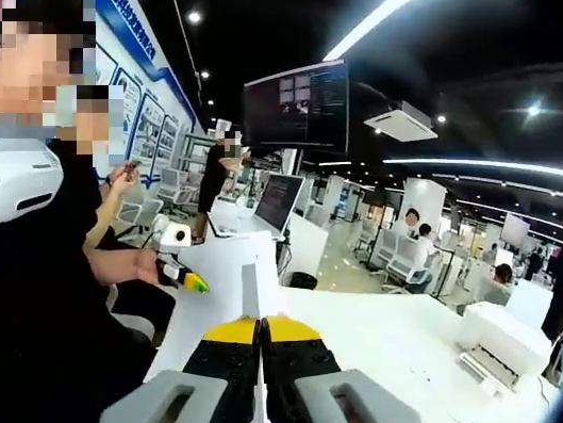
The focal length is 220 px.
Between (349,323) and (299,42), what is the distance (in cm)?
289.0

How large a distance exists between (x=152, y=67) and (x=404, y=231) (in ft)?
13.912

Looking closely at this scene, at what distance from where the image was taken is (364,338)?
527 mm

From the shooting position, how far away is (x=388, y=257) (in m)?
3.214

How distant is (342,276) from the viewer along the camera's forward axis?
3431mm

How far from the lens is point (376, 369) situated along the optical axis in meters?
0.392

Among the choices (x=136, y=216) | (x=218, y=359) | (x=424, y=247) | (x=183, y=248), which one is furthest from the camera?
(x=424, y=247)

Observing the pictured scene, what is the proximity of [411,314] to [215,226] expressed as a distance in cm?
85.7

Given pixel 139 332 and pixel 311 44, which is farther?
pixel 311 44

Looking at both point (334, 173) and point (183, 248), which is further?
point (334, 173)

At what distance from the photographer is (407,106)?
250.4 centimetres

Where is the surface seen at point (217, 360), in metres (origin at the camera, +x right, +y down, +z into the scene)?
(-0.020, 0.050, 0.061)

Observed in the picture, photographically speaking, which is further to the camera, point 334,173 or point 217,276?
point 334,173

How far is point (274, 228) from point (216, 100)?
468.7cm

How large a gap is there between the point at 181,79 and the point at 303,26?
2.366 metres

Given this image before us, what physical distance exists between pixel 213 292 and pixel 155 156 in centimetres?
353.5

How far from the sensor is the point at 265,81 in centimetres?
93.1

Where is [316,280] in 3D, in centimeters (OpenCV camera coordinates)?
(35.5, 68.0, 212.6)

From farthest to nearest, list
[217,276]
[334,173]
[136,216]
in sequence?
1. [334,173]
2. [136,216]
3. [217,276]

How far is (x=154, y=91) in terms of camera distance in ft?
7.688

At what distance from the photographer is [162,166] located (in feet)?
11.841

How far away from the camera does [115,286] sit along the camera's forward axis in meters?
0.573

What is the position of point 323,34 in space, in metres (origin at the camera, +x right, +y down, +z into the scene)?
(0.526, -2.005, 1.933)
